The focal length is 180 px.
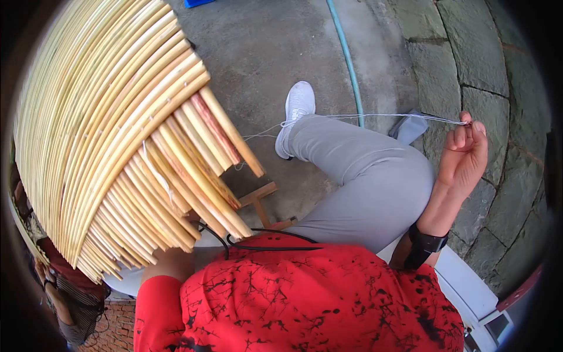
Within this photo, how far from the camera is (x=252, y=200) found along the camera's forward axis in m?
0.654

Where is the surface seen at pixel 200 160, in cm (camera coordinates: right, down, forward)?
(-6.2, -1.0, 12.5)

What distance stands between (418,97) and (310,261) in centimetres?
81.8

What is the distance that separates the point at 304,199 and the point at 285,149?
0.279 metres

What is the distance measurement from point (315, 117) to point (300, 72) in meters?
0.226

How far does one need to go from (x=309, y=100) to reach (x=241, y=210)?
0.466 meters

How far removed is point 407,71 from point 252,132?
69.9 centimetres

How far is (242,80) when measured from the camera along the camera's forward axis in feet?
1.652

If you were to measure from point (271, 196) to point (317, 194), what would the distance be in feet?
0.627

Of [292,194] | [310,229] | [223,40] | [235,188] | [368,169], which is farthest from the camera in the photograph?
[292,194]

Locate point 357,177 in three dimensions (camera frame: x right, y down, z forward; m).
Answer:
(0.130, 0.006, 0.296)

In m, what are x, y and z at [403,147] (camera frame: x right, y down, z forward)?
(0.192, -0.042, 0.238)

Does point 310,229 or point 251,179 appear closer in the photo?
point 310,229

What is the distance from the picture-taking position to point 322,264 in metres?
0.184

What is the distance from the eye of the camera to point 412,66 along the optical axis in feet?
1.662

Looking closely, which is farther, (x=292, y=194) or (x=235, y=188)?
(x=292, y=194)

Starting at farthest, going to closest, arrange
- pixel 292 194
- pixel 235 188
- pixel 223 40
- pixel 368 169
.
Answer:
pixel 292 194, pixel 235 188, pixel 223 40, pixel 368 169

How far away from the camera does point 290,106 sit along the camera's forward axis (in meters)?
0.532

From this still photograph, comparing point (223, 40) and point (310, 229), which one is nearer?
point (310, 229)

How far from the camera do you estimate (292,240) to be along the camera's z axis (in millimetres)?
326

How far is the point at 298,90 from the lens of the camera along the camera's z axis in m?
0.522

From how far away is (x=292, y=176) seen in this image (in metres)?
0.669

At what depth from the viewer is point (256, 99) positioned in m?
0.540
